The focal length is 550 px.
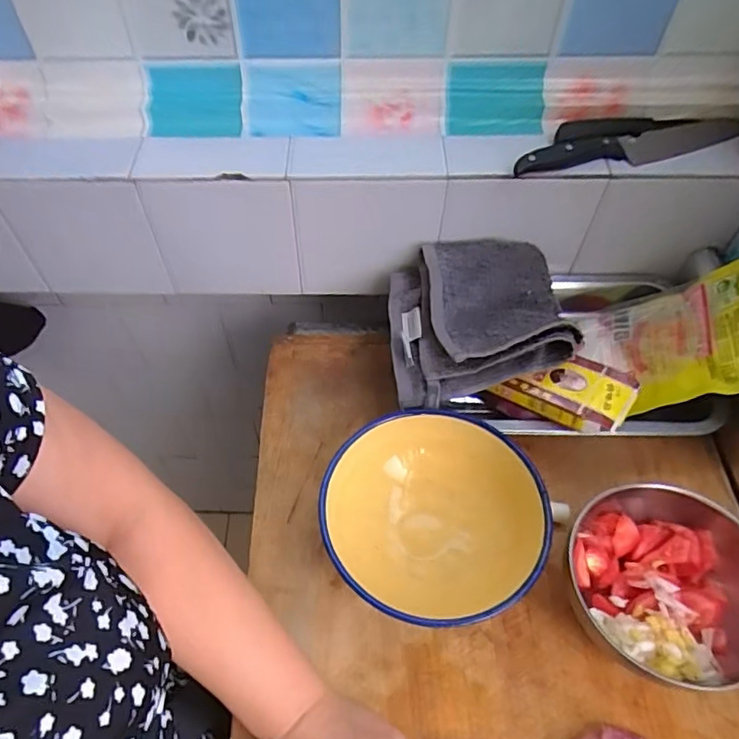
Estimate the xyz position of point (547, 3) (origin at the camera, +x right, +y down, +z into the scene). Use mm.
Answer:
(154, -317, 524)

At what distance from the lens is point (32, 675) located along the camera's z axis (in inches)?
7.36

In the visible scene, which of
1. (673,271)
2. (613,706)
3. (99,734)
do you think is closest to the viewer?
(99,734)

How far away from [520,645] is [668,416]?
0.813 feet

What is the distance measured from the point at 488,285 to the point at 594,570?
0.274m

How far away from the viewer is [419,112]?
57.4 centimetres

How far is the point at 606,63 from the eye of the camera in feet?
1.856

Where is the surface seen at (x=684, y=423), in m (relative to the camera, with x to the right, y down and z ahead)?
(0.281, 0.051, 0.509)

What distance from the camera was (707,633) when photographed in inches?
16.23

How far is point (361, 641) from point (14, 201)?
0.539 metres

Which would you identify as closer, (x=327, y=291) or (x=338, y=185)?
(x=338, y=185)

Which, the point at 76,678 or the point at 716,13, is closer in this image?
the point at 76,678

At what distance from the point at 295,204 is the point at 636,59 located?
34.8 cm

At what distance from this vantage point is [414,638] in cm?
43.5

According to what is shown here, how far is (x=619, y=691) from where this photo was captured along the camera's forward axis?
1.351ft

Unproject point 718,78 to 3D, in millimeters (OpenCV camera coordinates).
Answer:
(328, -271, 568)

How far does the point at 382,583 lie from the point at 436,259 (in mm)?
311

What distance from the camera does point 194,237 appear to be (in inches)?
22.95

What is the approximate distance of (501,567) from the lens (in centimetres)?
44.4

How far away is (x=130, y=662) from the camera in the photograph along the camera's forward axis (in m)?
0.226

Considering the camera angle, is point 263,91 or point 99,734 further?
point 263,91

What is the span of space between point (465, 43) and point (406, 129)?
87mm

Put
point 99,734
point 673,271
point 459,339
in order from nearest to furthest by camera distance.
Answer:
point 99,734 < point 459,339 < point 673,271
